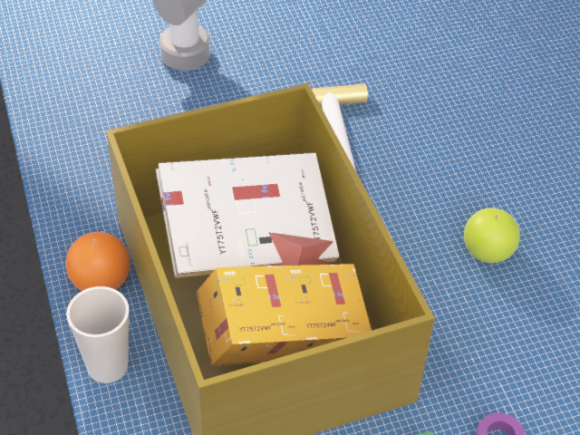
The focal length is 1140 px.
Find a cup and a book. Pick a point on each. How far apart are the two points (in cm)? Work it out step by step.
Cup: at (100, 319), depth ≈ 133.1 cm
Book: at (241, 210), depth ≈ 134.3 cm
Offset across the image ≈ 20.7 cm
Depth offset = 134.3 - 133.1 = 1.2 cm
Distance = sqrt(offset across the image^2 + depth offset^2) = sqrt(20.7^2 + 1.2^2) = 20.7 cm
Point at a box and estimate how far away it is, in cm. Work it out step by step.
Location: (278, 310)
Opposite edges: (202, 322), (359, 291)
Size in pixels = sqrt((359 - 202)^2 + (322 - 291)^2) = 160 px
Real size ≈ 18.3 cm
Depth = focal length * real size / size in pixels = 1140 * 18.3 / 160 = 130.4 cm
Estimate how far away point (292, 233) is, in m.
1.352
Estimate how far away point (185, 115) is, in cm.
139.3
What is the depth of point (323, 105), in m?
1.625
